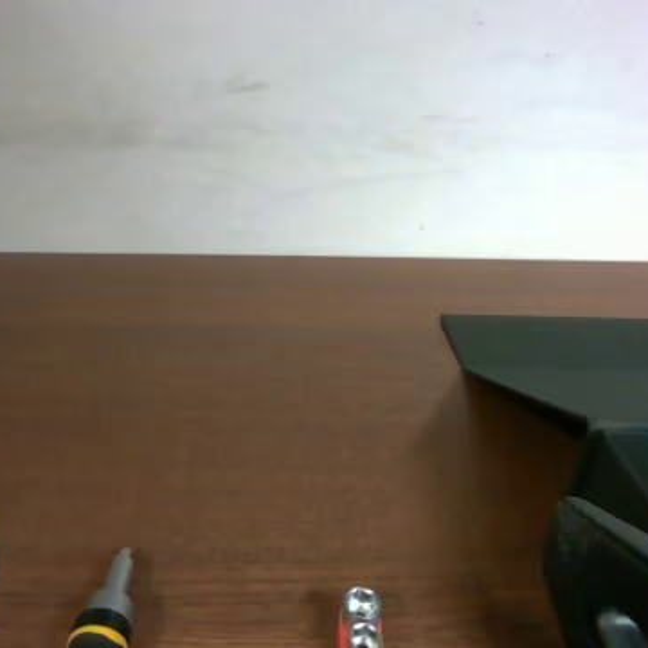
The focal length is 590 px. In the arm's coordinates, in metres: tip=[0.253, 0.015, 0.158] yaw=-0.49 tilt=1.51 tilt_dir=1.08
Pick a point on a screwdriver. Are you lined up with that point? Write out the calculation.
Screwdriver: at (105, 609)
Spot straight below the gripper: below the picture
Error right in the picture ≈ -0.068 m
Error up in the picture ≈ 0.089 m
Picture right, in the arm's axes = (cos(yaw), sin(yaw)) = (cos(-0.49), sin(-0.49)) = (0.882, -0.471)
Picture up, in the arm's axes = (-sin(yaw), cos(yaw)) = (0.471, 0.882)
Move = error right · picture right + error up · picture up = -0.068 · (0.882, -0.471) + 0.089 · (0.471, 0.882) = (-0.018, 0.111) m
Target = tip + move = (0.253, 0.015) + (-0.018, 0.111) = (0.235, 0.126) m
Distance to move = √((-0.018)² + 0.111²) = 0.112 m
Lined up (within 0.02 m)? 0.112 ≥ 0.02, so no
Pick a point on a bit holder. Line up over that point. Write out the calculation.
Bit holder: at (359, 616)
Spot straight below the gripper: below the picture
Error right in the picture ≈ 0.040 m
Error up in the picture ≈ 0.087 m
Picture right, in the arm's axes = (cos(yaw), sin(yaw)) = (cos(-0.49), sin(-0.49)) = (0.882, -0.471)
Picture up, in the arm's axes = (-sin(yaw), cos(yaw)) = (0.471, 0.882)
Move = error right · picture right + error up · picture up = 0.040 · (0.882, -0.471) + 0.087 · (0.471, 0.882) = (0.076, 0.058) m
Target = tip + move = (0.253, 0.015) + (0.076, 0.058) = (0.329, 0.073) m
Distance to move = √(0.076² + 0.058²) = 0.096 m
Already lined up (within 0.02 m)? 0.096 ≥ 0.02, so no
